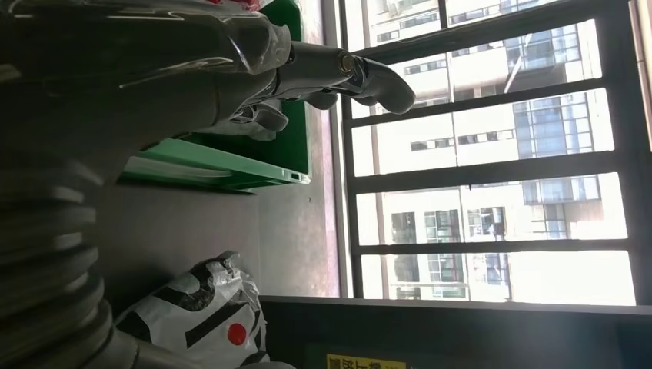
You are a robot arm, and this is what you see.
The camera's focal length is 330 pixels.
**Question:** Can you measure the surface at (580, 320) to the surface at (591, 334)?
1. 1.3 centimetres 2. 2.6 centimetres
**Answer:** 1. 1.3 centimetres

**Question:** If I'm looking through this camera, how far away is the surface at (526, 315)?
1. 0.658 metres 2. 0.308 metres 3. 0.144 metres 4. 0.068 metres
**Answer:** 2. 0.308 metres

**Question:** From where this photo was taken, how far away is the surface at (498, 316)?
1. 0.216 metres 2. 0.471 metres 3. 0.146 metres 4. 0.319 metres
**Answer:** 4. 0.319 metres

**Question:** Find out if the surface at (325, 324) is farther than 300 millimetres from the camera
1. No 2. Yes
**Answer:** 2. Yes

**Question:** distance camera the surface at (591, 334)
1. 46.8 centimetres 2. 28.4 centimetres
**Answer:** 2. 28.4 centimetres

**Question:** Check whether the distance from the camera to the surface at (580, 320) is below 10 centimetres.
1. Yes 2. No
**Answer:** 2. No

